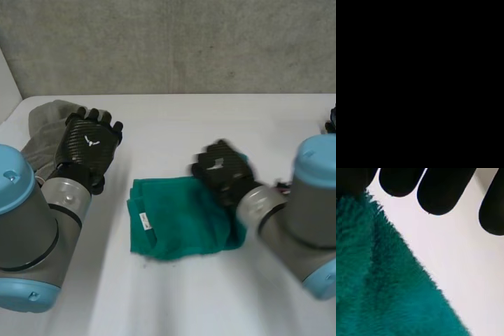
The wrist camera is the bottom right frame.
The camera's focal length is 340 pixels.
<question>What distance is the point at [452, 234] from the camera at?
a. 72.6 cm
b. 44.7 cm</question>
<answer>b</answer>
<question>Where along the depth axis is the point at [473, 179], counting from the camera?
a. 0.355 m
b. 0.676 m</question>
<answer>b</answer>
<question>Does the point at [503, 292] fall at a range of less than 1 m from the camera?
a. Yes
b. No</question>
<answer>a</answer>
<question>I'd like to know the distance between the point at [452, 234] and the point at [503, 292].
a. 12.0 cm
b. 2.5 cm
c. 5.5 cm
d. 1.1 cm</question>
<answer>a</answer>
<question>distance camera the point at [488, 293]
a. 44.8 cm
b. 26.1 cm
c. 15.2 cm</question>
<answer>a</answer>
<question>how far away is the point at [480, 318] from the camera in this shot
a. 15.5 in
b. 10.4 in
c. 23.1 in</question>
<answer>a</answer>
